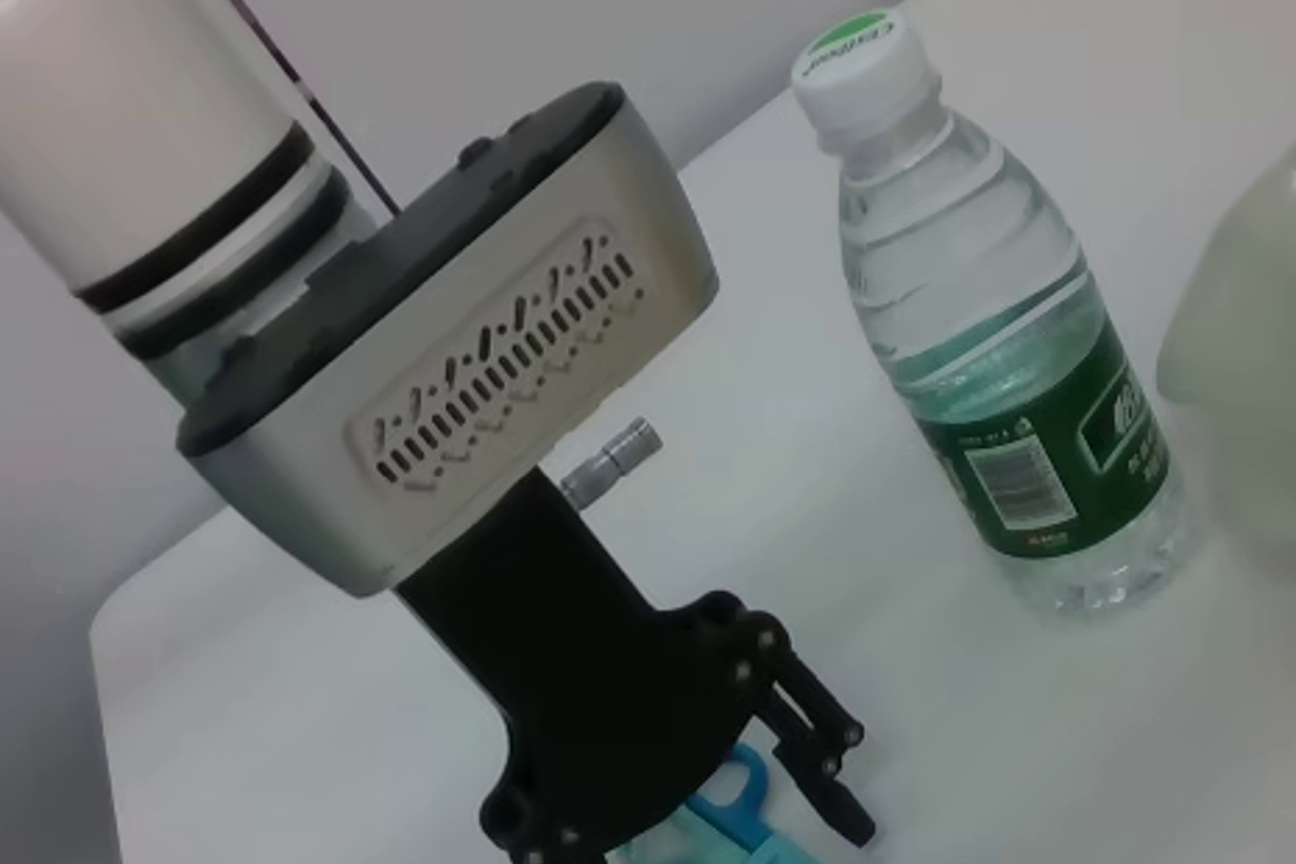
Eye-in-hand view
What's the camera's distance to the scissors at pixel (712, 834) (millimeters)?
The camera is 494 millimeters from the scissors at pixel (712, 834).

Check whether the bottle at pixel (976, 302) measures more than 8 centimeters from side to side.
No

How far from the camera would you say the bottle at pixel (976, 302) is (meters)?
Close to 0.425 meters.

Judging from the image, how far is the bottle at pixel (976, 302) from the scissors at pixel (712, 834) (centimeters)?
Straight line: 17.3 centimeters.

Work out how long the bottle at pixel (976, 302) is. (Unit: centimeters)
Maybe 17.7 centimeters.

